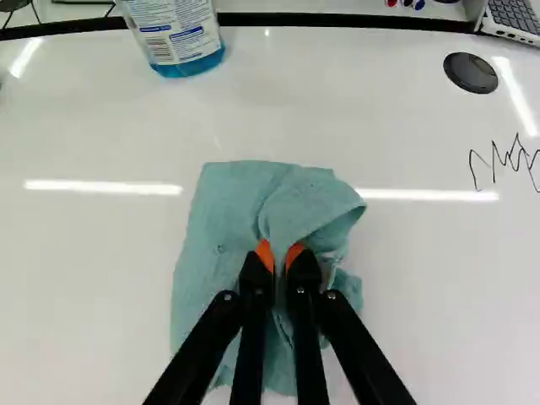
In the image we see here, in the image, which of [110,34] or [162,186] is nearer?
[162,186]

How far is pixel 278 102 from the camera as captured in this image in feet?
0.94

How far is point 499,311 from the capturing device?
0.20 m

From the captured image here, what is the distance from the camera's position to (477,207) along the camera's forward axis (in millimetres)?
242

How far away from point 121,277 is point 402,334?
292 millimetres

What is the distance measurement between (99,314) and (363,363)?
0.24m

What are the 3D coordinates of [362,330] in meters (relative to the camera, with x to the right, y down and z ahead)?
(0.043, 0.062, 0.102)

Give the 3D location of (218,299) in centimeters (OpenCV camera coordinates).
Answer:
(-3.6, 5.4, 12.1)

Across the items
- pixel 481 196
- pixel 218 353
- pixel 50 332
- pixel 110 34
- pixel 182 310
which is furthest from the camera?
pixel 110 34

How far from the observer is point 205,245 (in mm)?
180

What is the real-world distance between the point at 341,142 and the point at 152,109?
0.866 feet

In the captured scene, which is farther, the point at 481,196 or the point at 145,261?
the point at 481,196

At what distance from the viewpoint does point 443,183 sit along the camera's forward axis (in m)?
0.25

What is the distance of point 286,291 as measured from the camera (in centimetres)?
13.3

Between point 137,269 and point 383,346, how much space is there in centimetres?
26.1

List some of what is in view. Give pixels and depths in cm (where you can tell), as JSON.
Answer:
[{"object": "spray bottle", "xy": [181, 34], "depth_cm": 24.6}, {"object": "white table", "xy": [101, 269], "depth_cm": 21.2}, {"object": "black cap", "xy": [471, 74], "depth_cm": 30.8}, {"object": "scribble", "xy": [516, 156]}, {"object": "rumpled towel", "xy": [214, 245], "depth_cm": 17.9}]

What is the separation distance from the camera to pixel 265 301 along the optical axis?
0.12m

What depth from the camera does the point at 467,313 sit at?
0.20 metres
